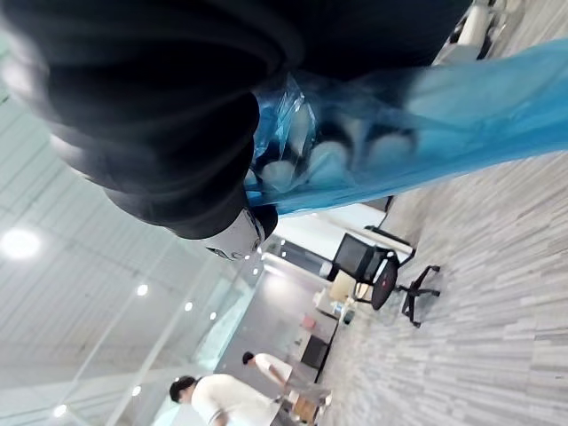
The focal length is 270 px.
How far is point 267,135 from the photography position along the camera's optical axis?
0.324 ft

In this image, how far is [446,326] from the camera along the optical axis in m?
1.729

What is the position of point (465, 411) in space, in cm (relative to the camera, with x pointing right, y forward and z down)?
(88.0, 124.2, 88.3)

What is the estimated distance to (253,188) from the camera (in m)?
0.125

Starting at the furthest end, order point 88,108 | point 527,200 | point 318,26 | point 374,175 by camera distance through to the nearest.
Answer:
1. point 527,200
2. point 374,175
3. point 318,26
4. point 88,108

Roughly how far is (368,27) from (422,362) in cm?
222.0

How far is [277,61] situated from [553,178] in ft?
6.159

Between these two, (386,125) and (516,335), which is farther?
(516,335)

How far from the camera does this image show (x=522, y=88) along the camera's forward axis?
0.440ft

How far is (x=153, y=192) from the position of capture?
0.074 meters

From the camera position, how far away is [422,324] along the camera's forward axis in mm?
2076

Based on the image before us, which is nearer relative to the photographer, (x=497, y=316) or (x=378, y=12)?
(x=378, y=12)

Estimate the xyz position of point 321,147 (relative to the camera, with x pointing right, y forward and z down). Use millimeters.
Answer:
(16, 97, -27)

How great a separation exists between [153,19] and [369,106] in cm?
6.7

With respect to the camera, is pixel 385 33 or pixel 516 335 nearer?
pixel 385 33

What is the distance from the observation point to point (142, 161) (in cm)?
6.4

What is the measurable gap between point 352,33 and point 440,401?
6.296ft

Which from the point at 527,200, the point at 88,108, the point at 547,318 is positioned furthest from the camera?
the point at 527,200

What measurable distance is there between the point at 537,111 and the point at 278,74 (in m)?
0.148

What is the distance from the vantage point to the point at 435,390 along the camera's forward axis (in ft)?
5.059

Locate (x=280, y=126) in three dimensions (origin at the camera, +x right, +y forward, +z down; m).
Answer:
(0.001, 0.096, -0.034)

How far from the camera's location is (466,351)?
142.6 centimetres

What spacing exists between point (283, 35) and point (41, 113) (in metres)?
0.052
